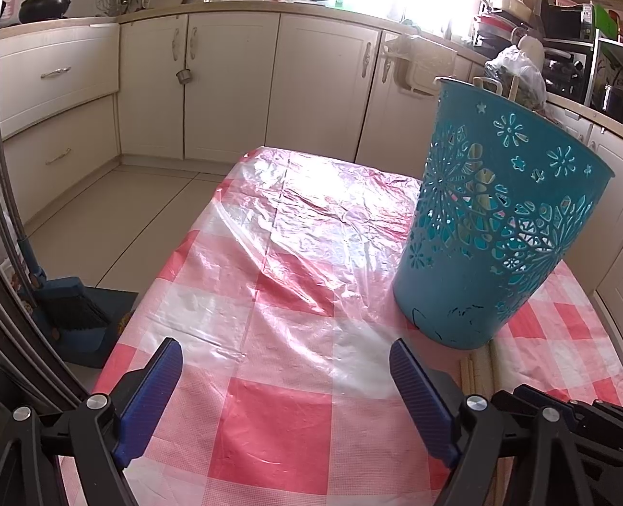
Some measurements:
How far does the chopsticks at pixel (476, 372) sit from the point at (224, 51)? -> roughly 119.3 centimetres
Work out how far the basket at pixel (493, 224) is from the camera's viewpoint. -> roughly 13.1 centimetres
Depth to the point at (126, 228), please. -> roughly 86.5 centimetres
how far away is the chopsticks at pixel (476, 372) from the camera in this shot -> roughly 17.0 centimetres
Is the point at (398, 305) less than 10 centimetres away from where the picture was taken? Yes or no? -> no
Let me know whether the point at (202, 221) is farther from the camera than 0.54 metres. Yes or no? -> no
